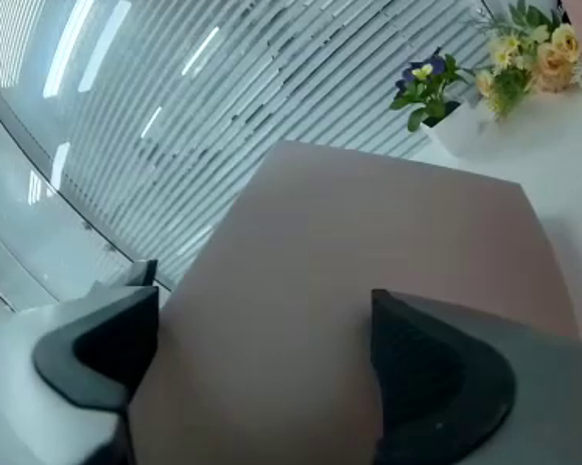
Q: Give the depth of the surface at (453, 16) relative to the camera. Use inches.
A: 10.5 in.
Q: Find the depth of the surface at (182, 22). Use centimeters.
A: 29.1 cm.
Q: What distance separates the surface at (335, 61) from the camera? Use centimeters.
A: 33.6 cm.
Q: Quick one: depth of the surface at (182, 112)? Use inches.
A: 15.9 in.
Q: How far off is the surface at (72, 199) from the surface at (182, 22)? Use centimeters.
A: 64.4 cm.
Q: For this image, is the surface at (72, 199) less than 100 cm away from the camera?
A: Yep.
